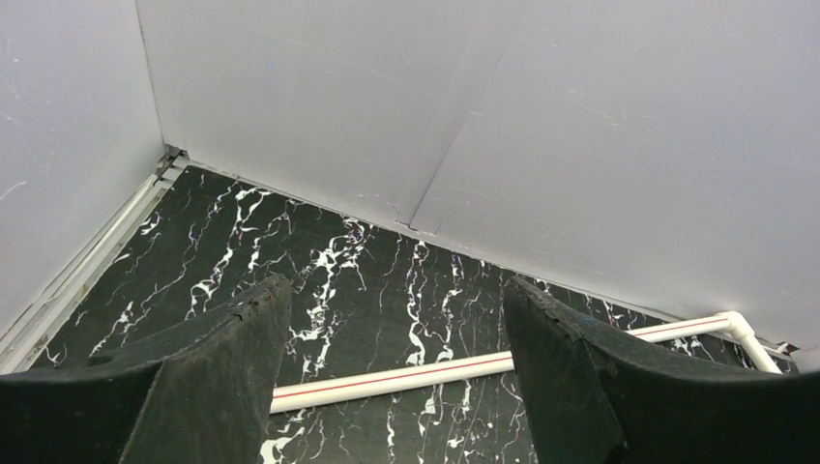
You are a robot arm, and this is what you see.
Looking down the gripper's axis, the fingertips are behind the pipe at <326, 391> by 0.079 m.
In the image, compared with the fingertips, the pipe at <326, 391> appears lower.
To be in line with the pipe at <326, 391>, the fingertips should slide 0.081 m to the left.
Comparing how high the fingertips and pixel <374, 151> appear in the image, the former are lower.
